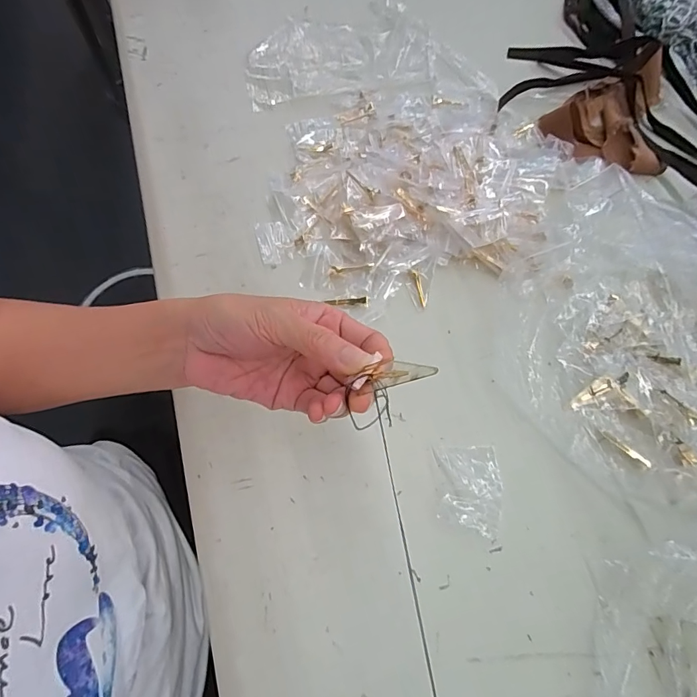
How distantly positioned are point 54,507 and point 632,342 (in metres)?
0.438

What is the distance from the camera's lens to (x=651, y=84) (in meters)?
0.520

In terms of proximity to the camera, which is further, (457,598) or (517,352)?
(517,352)

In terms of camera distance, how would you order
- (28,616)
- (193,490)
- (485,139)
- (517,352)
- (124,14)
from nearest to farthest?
(28,616) < (193,490) < (517,352) < (485,139) < (124,14)

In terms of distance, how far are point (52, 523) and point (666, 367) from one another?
450 mm

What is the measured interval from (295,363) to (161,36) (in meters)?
0.571

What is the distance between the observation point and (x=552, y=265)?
16.09 inches

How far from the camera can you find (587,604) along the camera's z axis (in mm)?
306

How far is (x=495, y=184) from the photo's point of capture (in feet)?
1.426

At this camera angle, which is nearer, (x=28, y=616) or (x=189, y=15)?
(x=28, y=616)

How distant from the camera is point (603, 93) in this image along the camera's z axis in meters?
0.528

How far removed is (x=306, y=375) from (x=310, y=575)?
15.2 cm

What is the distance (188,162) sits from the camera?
0.485 metres

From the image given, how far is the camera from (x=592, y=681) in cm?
28.6

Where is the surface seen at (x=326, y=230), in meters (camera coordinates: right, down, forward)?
(-0.023, -0.120, 0.437)

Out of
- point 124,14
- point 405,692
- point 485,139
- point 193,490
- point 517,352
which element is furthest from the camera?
point 124,14

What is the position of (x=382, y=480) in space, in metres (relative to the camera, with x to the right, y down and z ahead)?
(0.027, 0.105, 0.340)

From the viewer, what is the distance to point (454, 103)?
0.518m

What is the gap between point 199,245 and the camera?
0.434 metres

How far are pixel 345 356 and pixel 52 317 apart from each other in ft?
0.714

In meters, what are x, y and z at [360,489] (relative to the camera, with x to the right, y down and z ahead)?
(0.010, 0.111, 0.337)

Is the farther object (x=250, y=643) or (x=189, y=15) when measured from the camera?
(x=189, y=15)

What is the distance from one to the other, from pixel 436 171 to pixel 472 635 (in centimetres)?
40.3
